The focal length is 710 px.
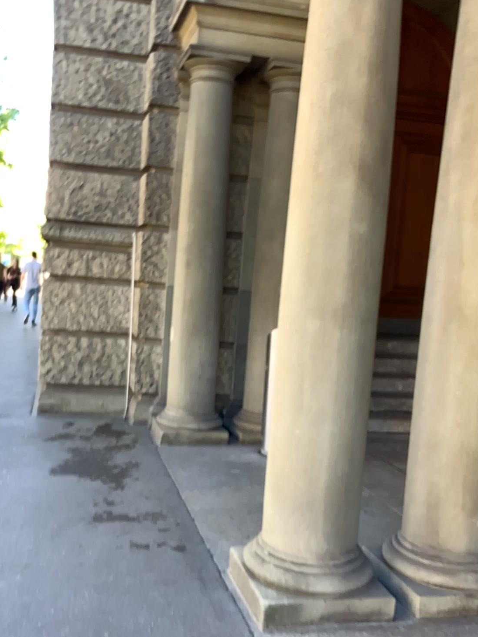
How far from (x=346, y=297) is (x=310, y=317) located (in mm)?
167

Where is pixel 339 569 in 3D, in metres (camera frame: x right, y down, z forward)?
(0.43, 1.06, 2.95)

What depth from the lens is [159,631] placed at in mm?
2709

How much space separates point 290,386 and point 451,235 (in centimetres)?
95

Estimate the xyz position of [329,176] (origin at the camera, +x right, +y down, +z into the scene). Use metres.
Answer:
(0.36, -0.56, 2.83)

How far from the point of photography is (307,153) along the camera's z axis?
2852 millimetres

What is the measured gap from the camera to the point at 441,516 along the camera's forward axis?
312 cm

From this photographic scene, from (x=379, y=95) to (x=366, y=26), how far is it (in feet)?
0.88

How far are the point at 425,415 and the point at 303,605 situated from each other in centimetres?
98

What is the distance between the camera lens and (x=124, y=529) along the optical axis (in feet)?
12.3

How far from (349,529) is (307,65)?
76.3 inches

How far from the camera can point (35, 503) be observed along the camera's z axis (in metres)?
4.07

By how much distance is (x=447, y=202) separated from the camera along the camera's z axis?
3.09 m

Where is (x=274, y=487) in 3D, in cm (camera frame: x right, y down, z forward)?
(15, 72, 300)

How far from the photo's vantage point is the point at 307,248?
113 inches

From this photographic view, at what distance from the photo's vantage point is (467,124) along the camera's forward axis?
9.88ft

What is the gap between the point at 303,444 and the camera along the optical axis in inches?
113
